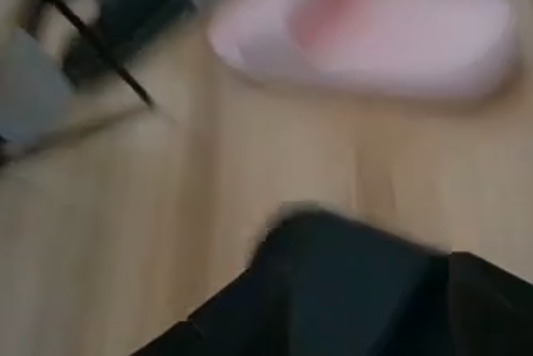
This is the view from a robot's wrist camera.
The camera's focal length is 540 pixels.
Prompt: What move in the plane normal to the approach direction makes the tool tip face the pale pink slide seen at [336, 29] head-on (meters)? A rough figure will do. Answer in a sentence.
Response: To center the pale pink slide seen at [336, 29] on the tool axis, the gripper moves 0.00 m to the left and 0.03 m up.

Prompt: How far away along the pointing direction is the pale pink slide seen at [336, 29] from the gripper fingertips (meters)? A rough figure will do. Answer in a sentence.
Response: In the pointing direction, the distance still to close between the jaws and the pale pink slide seen at [336, 29] is 0.31 m.

